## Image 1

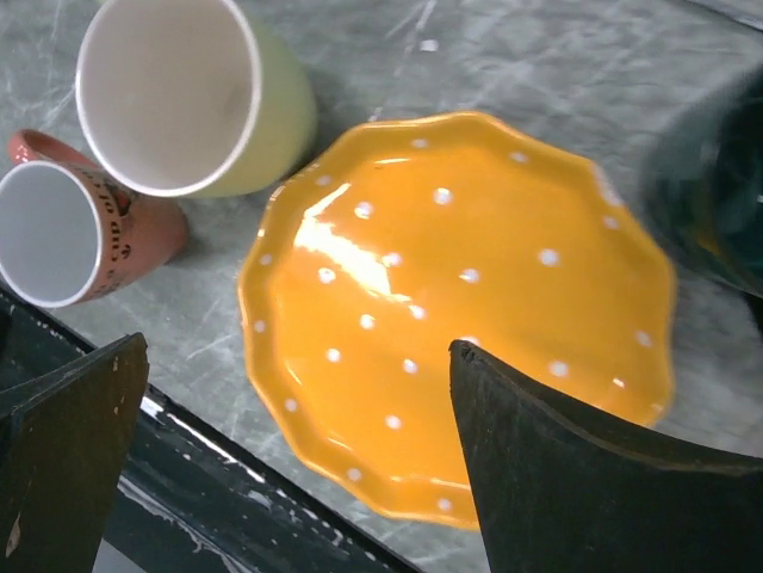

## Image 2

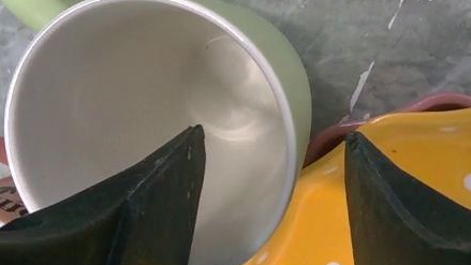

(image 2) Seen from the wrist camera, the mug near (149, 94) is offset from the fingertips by 2.0 inches left.
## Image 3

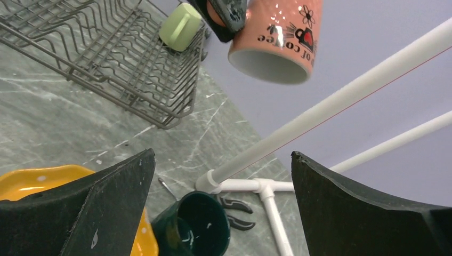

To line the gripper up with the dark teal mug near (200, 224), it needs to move 1.6 inches left.
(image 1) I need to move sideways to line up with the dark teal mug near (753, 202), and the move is 7.7 inches right.
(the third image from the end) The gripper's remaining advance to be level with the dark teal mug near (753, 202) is 3.5 inches.
